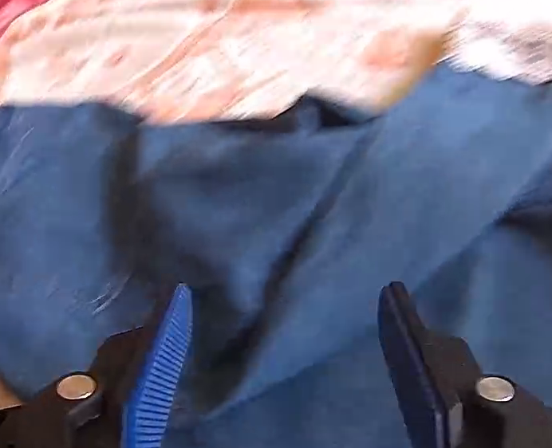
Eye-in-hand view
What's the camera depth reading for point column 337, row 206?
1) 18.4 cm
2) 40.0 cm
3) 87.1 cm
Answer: 1
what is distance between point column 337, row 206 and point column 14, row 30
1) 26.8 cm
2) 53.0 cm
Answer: 2
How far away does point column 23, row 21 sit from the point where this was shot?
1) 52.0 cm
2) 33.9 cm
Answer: 1
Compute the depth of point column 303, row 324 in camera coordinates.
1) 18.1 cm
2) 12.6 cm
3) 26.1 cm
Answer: 1
